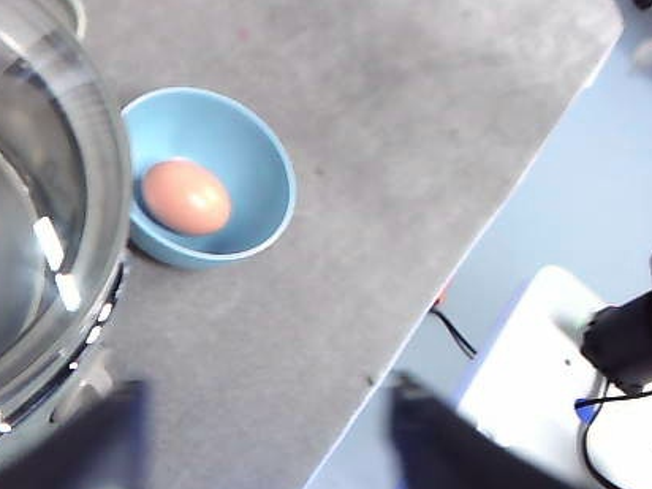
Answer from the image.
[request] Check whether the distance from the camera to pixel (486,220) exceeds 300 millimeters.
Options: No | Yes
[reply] Yes
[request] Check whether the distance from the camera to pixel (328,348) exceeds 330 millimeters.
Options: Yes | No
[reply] Yes
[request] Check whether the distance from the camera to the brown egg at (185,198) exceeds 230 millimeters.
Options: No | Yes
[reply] Yes
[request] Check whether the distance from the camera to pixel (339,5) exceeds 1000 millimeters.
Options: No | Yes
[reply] No
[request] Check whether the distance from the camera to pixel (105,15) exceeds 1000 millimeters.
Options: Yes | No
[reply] No
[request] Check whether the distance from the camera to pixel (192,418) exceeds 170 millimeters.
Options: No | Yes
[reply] Yes
